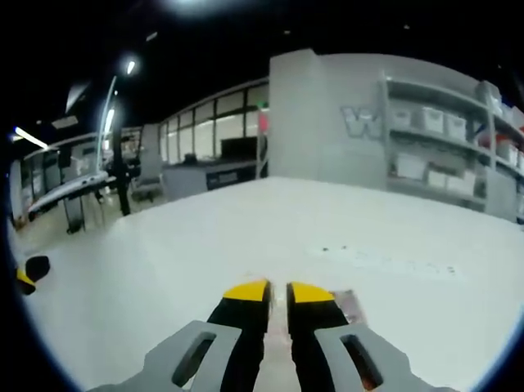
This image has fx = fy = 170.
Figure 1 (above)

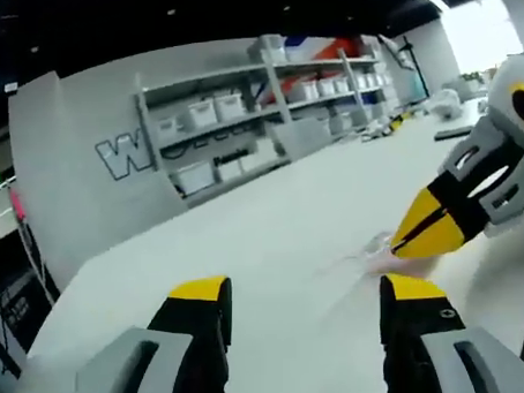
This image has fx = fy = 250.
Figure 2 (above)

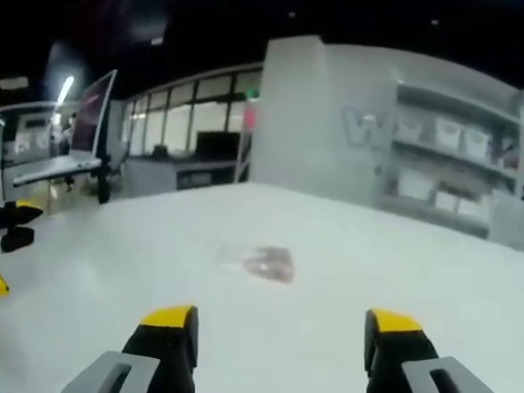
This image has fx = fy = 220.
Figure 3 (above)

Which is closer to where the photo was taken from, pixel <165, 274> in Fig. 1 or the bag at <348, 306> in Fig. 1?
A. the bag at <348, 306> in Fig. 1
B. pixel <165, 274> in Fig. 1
A.

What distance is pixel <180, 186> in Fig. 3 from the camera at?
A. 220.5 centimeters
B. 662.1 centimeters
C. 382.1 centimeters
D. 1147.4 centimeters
A.

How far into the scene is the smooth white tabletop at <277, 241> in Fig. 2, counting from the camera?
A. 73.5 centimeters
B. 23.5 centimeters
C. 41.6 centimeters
C.

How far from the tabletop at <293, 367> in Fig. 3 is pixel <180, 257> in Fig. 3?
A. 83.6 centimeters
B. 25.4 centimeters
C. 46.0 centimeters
B.

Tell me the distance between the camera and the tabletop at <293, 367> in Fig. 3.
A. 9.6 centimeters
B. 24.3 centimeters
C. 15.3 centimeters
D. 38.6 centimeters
C.

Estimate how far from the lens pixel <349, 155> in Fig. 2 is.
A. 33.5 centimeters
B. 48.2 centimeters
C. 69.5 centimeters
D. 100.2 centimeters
D.

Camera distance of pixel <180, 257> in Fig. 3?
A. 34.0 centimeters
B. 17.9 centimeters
A.

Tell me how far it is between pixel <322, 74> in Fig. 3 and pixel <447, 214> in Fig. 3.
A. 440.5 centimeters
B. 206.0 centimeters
B.

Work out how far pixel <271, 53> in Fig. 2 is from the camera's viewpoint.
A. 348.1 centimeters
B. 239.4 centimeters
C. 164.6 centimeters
B.

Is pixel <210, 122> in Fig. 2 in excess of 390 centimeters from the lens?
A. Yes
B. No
B.

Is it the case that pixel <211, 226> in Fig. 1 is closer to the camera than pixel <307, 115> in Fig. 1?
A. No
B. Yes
B.

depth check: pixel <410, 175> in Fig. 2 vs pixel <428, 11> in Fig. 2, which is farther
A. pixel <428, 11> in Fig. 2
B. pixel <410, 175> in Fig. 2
A.

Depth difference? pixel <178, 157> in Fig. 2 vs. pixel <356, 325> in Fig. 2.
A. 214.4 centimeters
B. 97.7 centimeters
A.

